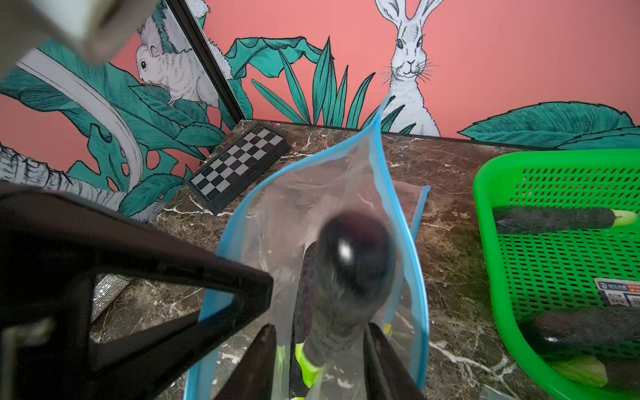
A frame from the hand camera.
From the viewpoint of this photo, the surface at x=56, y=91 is 412 millimeters away.
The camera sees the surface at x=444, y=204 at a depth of 394 millimeters.
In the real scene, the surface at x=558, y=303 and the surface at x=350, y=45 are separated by 511 millimeters, point to point.
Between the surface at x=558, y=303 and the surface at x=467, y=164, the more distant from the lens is the surface at x=467, y=164.
